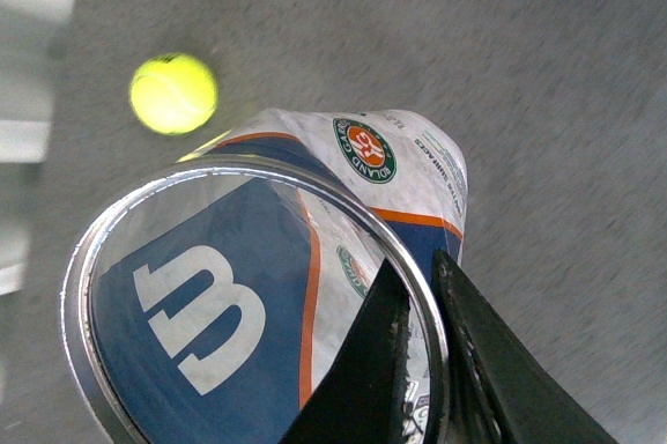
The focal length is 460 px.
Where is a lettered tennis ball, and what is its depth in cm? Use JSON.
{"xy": [173, 91], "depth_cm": 37.2}
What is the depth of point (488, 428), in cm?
6.0
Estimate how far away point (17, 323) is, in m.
0.498
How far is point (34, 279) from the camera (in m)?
0.491
